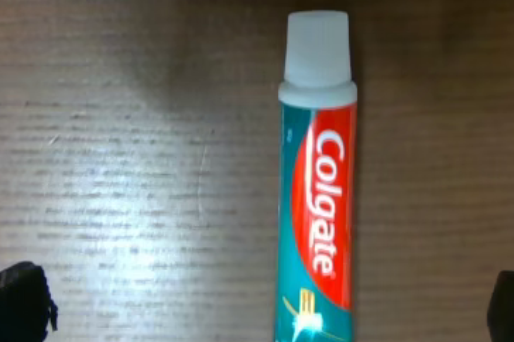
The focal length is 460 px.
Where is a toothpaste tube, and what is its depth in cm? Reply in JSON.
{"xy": [318, 91], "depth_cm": 12.1}
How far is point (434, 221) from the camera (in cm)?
15.6
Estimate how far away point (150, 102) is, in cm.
14.0
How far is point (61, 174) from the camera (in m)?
0.146
